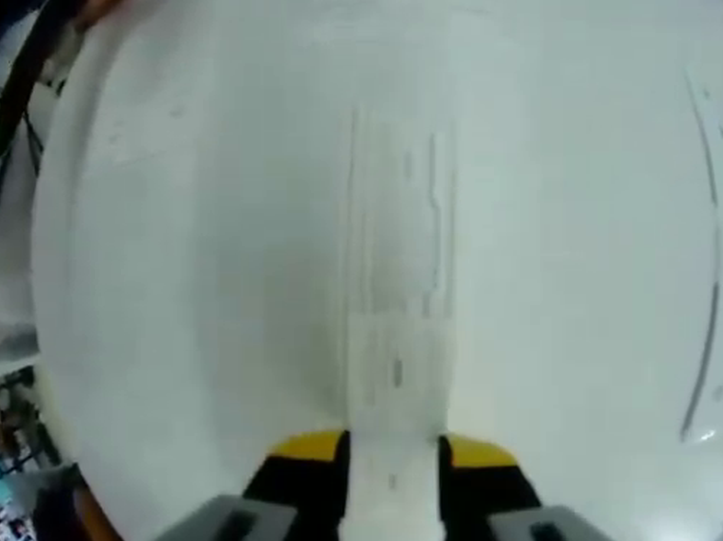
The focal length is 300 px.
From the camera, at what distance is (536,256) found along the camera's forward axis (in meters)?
0.110

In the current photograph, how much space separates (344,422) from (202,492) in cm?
12.2

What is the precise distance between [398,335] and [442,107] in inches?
3.84

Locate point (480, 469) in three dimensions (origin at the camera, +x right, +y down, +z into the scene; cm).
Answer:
(3.2, 5.6, 6.7)

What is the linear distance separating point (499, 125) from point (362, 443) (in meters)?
0.152

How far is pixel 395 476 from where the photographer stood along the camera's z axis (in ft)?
0.387

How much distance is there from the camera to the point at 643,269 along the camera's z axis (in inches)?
4.05

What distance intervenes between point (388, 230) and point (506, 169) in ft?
0.183

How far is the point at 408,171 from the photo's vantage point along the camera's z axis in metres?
0.114

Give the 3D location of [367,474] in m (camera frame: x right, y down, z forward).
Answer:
(0.001, 0.096, 0.120)

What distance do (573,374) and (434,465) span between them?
7.9 centimetres

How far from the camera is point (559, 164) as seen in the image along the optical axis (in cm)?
10.6

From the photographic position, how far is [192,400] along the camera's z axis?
130mm

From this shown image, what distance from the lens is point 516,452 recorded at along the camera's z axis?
0.114 m

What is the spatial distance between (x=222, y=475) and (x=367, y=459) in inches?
3.56

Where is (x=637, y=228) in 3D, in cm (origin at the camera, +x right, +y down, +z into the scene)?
(13.4, -2.5, 10.2)

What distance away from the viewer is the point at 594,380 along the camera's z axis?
10.8cm

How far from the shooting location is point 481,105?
109mm
